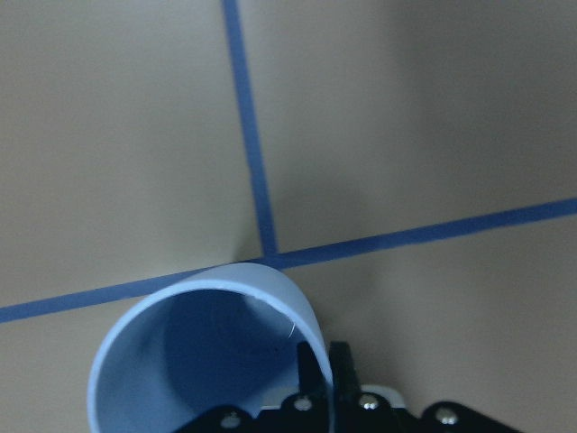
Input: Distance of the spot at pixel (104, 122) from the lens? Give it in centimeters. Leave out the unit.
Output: 25.1
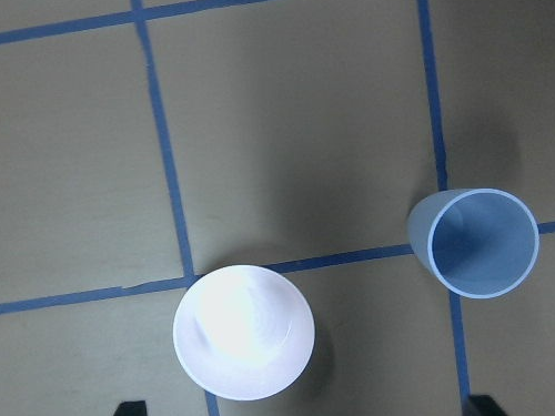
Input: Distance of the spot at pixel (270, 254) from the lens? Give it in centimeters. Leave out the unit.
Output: 47.3
